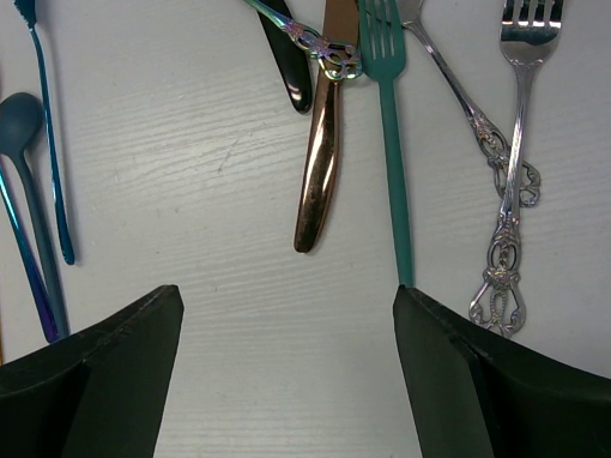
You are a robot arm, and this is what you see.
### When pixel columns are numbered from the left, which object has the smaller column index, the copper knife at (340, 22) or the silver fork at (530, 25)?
The copper knife.

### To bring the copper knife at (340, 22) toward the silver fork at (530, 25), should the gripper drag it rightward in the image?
Yes.

